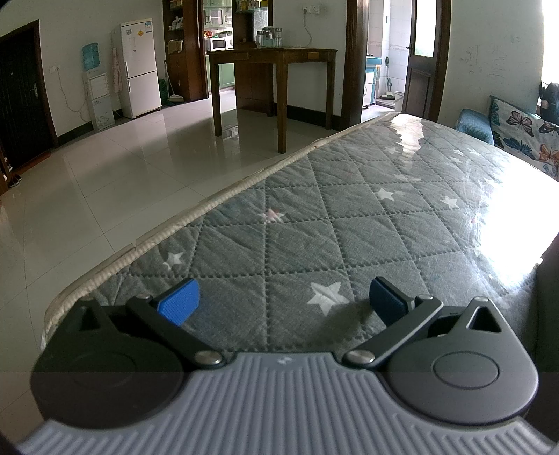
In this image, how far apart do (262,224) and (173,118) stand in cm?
314.8

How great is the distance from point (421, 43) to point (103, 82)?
3.855 metres

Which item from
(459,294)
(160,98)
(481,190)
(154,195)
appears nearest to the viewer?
(459,294)

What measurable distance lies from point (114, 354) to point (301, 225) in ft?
0.559

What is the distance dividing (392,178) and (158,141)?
7.907 feet

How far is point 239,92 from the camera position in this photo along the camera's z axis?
2845 millimetres

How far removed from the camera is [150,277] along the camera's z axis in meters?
0.163

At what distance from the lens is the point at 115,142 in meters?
2.244

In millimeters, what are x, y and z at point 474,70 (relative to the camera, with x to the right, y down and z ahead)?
(1387, -1104, 1281)

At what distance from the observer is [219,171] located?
1662mm

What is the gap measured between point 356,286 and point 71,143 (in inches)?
151.99

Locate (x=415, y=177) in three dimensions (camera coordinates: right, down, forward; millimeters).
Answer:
(151, -51, 275)

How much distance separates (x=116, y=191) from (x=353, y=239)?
1.770 m

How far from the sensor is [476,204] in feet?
0.773

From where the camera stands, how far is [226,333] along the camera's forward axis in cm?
13.4

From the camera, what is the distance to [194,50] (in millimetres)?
3075

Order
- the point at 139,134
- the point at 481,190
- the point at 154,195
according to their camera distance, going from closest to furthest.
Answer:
the point at 481,190 < the point at 154,195 < the point at 139,134

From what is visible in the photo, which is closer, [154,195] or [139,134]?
[154,195]

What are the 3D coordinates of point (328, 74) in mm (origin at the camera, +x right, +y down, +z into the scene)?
(388, -1294, 2029)

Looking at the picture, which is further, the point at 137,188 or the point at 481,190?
the point at 137,188

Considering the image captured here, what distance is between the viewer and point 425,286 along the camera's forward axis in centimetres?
15.6

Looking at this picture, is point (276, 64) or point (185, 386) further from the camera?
point (276, 64)

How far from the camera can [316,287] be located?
0.525ft
